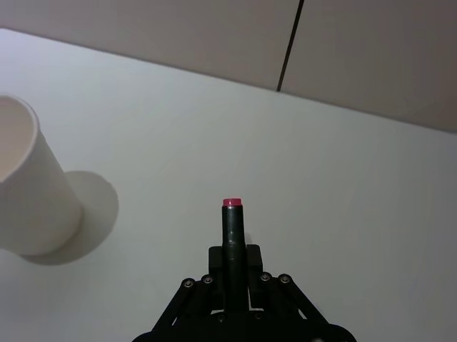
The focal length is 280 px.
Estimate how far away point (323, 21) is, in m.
0.29
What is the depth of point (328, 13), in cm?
28.0
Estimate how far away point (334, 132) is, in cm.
33.8
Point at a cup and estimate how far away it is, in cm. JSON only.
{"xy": [28, 200], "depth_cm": 18.7}
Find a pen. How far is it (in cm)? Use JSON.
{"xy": [233, 228], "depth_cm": 16.2}
